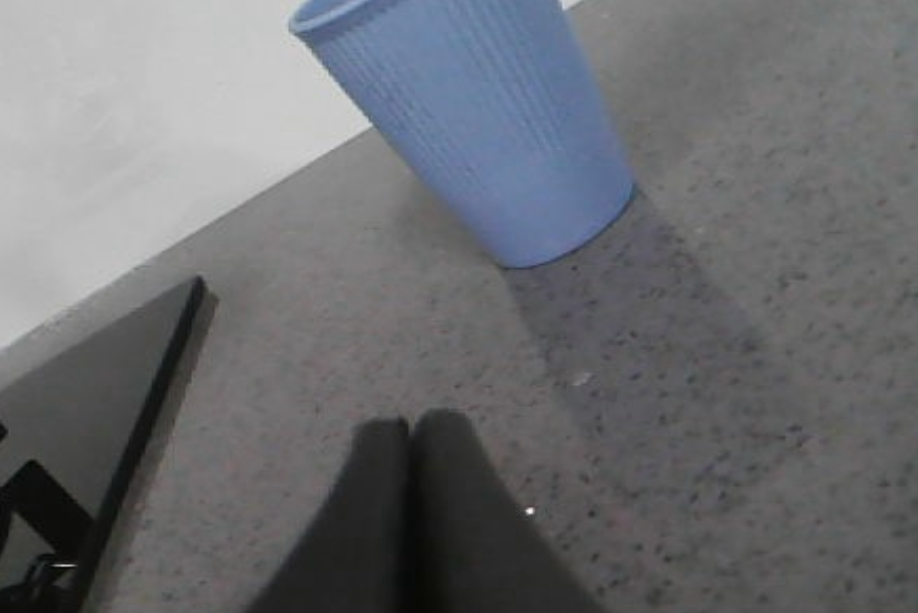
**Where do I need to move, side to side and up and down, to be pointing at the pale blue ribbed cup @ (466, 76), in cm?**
right by 1.2 cm and up by 0.2 cm

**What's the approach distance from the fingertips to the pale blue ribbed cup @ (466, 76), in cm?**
about 19.7 cm

